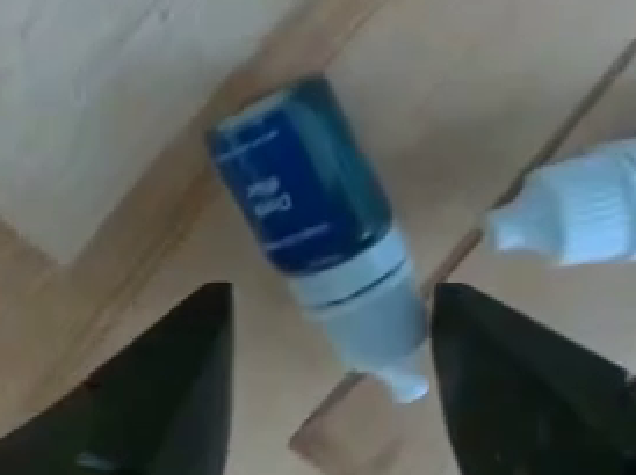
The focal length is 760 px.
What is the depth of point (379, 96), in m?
0.114
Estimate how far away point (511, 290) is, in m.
0.119
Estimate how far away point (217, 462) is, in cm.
8.5
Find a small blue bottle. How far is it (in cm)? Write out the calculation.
Position in the image: (298, 177)
Opposite edges: (287, 274), (392, 220)
Apparent span = sqrt((392 - 287)^2 + (274 - 220)^2) = 118 px
Real span: about 1.6 cm
Depth = focal length * real span / apparent span = 760 * 1.6 / 118 = 10.3 cm
